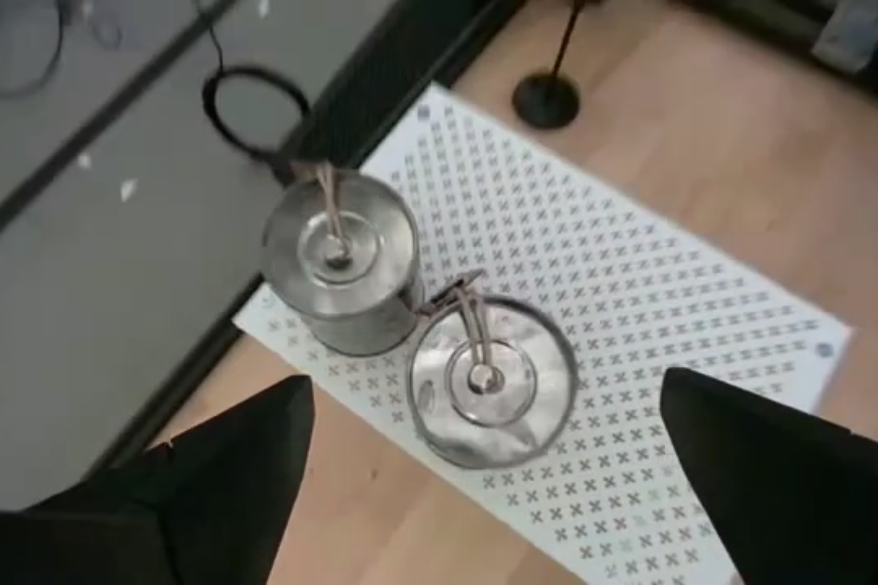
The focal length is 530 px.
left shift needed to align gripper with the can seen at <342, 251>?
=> Yep.
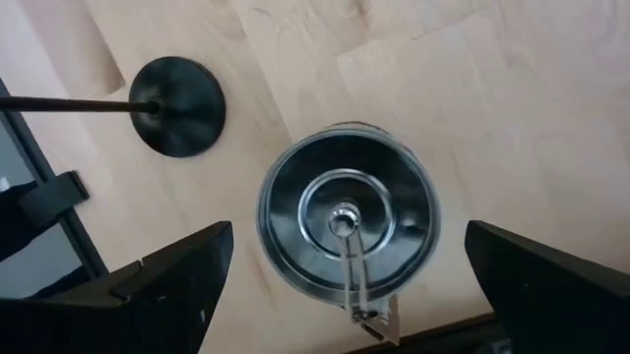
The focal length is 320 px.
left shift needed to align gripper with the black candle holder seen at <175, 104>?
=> Yep.
